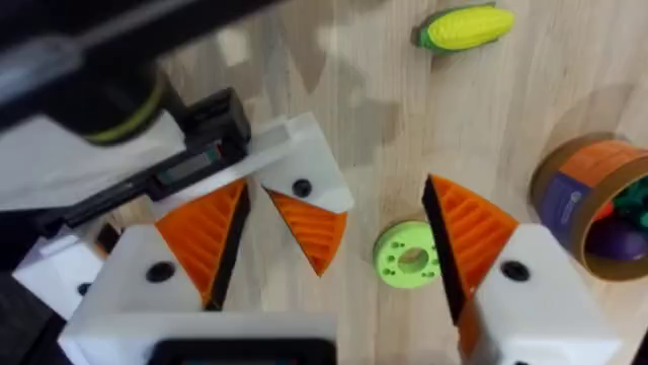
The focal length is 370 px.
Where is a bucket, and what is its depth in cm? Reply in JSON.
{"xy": [592, 208], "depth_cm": 34.5}
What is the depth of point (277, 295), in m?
0.456
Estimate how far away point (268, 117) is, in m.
0.360
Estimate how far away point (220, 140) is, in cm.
16.3
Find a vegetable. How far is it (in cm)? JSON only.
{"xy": [465, 27], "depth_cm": 32.3}
